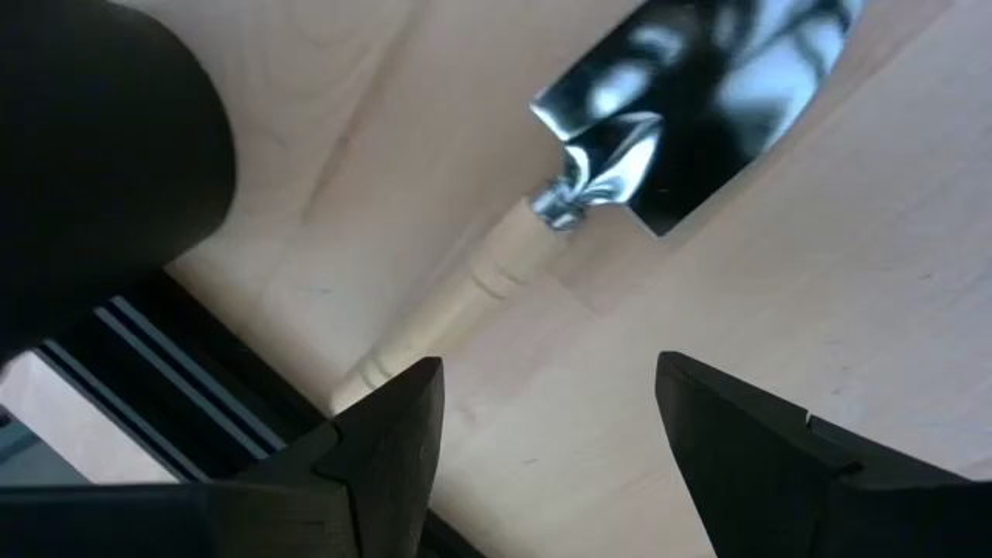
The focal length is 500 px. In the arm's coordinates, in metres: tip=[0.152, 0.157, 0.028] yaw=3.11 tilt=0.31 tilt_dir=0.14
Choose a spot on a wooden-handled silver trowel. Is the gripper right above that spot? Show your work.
Wooden-handled silver trowel: pixel (620, 171)
Spot straight below the gripper: (573, 309)
Gap right in the picture ≈ 0.010 m
Gap up in the picture ≈ 0.039 m
Picture right, in the arm's axes = (cos(yaw), sin(yaw)) = (cos(3.11), sin(3.11)) = (-1.000, 0.032)
Picture up, in the arm's axes = (-sin(yaw), cos(yaw)) = (-0.032, -1.000)
Move = gap right · picture right + gap up · picture up = 0.010 · (-1.000, 0.032) + 0.039 · (-0.032, -1.000) = (-0.011, -0.039) m
Target = tip + move = (0.152, 0.157) + (-0.011, -0.039) = (0.141, 0.118) m
Length of the move = √((-0.011)² + (-0.039)²) = 0.041 m
Lined up (within 0.02 m)? 0.041 ≥ 0.02, so no
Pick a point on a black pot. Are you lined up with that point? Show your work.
Black pot: pixel (93, 155)
Spot straight below the gripper: (573, 309)
Gap right in the picture ≈ -0.112 m
Gap up in the picture ≈ 0.042 m
Picture right, in the arm's axes = (cos(yaw), sin(yaw)) = (cos(3.11), sin(3.11)) = (-1.000, 0.032)
Picture up, in the arm's axes = (-sin(yaw), cos(yaw)) = (-0.032, -1.000)
Move = gap right · picture right + gap up · picture up = -0.112 · (-1.000, 0.032) + 0.042 · (-0.032, -1.000) = (0.111, -0.046) m
Target = tip + move = (0.152, 0.157) + (0.111, -0.046) = (0.263, 0.111) m
Length of the move = √(0.111² + (-0.046)²) = 0.120 m
Lined up (within 0.02 m)? 0.120 ≥ 0.02, so no
